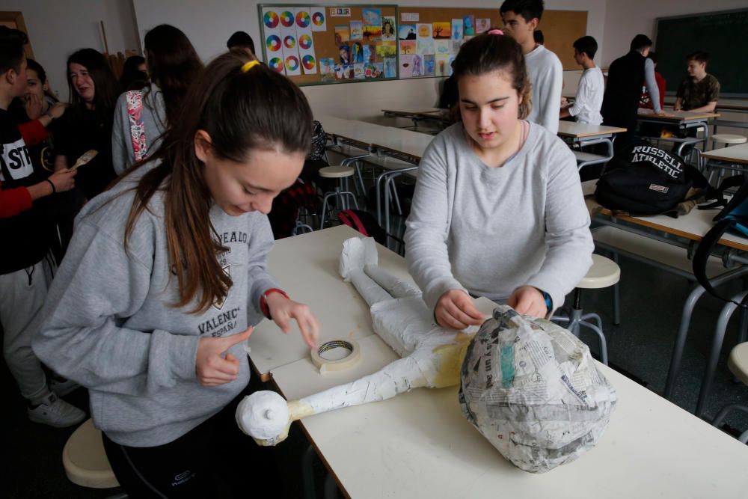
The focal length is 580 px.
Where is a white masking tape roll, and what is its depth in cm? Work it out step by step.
Position in the image: (336, 362)
Opposite edges: (312, 361), (360, 349)
Size in pixels = sqrt((360 - 312)**2 + (361 - 349)**2) = 49 px
Actual size ~ 11.3 cm
Depth = focal length * actual size / size in pixels = 580 * 11.3 / 49 = 133.8 cm
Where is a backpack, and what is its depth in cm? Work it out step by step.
Position in the image: (647, 180)
Opposite edges: (598, 185), (704, 177)
Size in pixels = sqrt((704 - 598)**2 + (185 - 177)**2) = 106 px
Actual size ~ 44.2 cm
Depth = focal length * actual size / size in pixels = 580 * 44.2 / 106 = 241.8 cm
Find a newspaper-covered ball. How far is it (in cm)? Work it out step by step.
Position in the image: (534, 390)
Opposite edges: (482, 326), (583, 452)
Size in pixels = sqrt((583 - 482)**2 + (452 - 326)**2) = 161 px
Actual size ~ 27.2 cm
Depth = focal length * actual size / size in pixels = 580 * 27.2 / 161 = 98.0 cm
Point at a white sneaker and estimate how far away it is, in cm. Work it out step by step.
Position in the image: (56, 413)
Opposite edges: (26, 409), (85, 416)
Size in pixels = sqrt((85 - 26)**2 + (416 - 409)**2) = 59 px
Actual size ~ 23.9 cm
Depth = focal length * actual size / size in pixels = 580 * 23.9 / 59 = 234.9 cm
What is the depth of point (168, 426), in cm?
121.2
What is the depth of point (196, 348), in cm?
109.8
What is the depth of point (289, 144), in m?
1.034
